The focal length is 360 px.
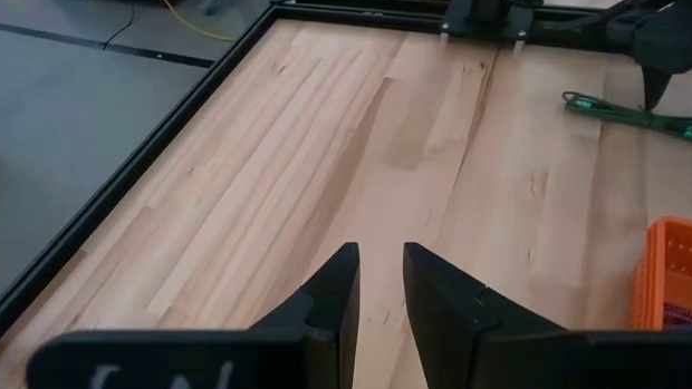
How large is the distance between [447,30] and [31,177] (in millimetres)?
2225

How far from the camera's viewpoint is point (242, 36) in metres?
0.619

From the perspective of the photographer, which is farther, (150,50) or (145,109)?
(150,50)

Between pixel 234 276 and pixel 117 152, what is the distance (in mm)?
1878

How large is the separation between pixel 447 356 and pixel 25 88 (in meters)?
3.204

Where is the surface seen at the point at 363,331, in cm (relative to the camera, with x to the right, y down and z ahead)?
(1.6, 12.5, 32.7)

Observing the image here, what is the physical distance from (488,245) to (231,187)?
30.3 centimetres

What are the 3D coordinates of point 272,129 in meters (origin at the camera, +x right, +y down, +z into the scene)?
(-0.100, -0.089, 0.498)

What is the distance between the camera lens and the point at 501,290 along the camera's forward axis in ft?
1.079

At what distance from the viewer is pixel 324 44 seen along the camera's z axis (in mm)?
598

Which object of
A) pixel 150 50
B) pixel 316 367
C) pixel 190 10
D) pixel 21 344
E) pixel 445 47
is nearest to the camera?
pixel 316 367

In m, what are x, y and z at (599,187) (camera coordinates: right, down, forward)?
(0.267, -0.007, 0.374)

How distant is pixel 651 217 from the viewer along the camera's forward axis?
13.66 inches

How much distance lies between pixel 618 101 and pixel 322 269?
50.7cm

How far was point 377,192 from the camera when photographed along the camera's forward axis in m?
0.412

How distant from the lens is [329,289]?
0.245 feet

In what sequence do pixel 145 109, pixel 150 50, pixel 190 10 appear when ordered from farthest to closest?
pixel 190 10
pixel 150 50
pixel 145 109

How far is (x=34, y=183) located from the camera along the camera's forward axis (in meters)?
1.836

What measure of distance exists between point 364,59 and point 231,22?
2.295m

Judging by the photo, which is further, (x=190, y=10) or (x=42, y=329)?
(x=190, y=10)

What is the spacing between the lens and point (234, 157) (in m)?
0.477

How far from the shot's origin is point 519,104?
1.504ft

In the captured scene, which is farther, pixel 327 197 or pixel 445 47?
pixel 445 47
